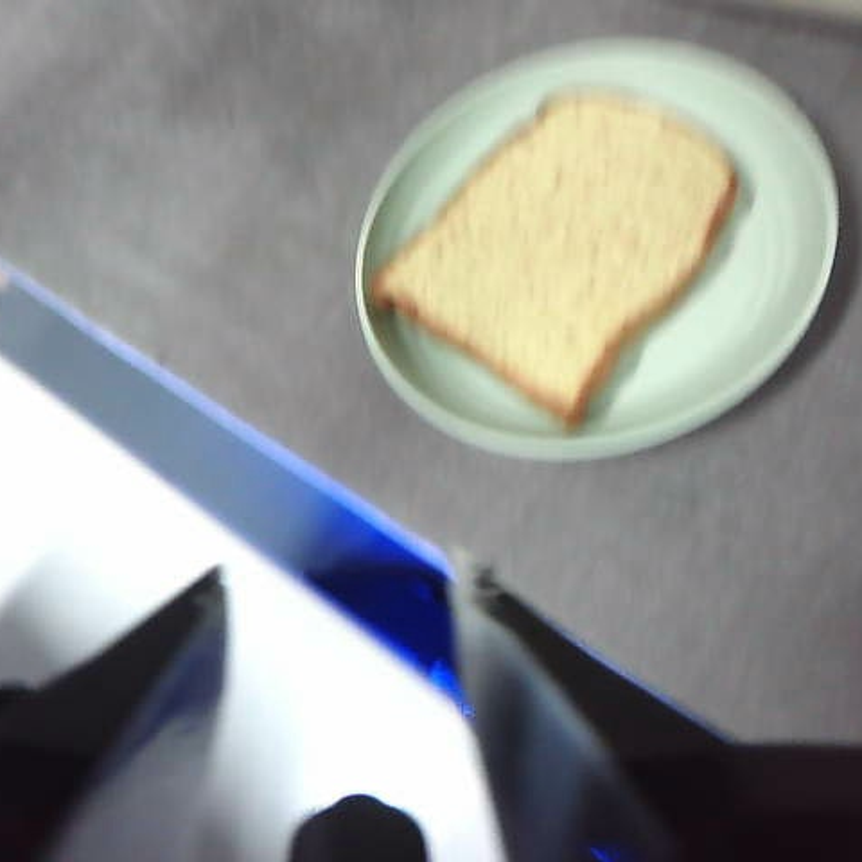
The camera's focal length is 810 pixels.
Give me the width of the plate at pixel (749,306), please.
Approximately 19.6cm.
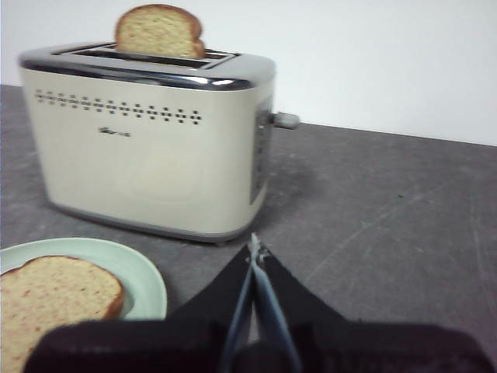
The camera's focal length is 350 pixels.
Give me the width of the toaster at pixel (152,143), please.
Approximately 24.2cm.
